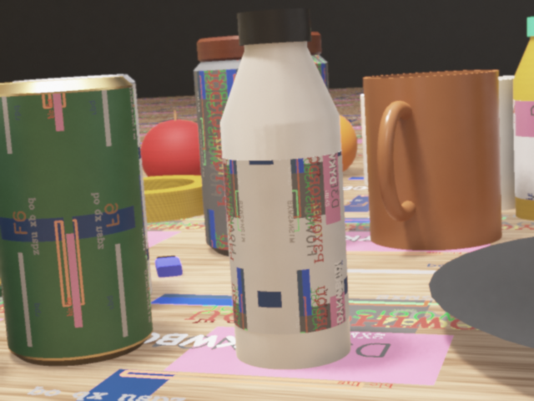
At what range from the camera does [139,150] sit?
48.2cm

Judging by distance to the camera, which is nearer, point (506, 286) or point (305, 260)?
point (305, 260)

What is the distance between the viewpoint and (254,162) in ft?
1.194

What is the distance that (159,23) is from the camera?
3528mm

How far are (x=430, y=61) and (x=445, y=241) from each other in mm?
2744

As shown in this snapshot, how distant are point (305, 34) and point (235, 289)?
10.9cm

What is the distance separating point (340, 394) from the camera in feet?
1.129

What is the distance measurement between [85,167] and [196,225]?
337 millimetres

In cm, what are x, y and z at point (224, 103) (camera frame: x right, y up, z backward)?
(-2.6, 6.1, -57.1)

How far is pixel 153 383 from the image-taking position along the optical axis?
36.9 cm

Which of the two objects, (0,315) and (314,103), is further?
(0,315)

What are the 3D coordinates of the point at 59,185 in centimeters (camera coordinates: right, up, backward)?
(-8.6, 0.6, -38.1)

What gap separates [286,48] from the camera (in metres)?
0.367

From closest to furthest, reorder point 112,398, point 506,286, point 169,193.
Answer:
point 112,398 < point 506,286 < point 169,193

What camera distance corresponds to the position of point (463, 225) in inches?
22.68

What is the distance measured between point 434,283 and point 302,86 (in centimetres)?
11.6

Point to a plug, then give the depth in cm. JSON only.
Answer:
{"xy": [168, 266], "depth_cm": 55.0}

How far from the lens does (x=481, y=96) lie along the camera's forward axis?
1.871ft

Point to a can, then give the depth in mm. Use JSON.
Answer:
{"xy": [72, 221], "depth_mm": 384}
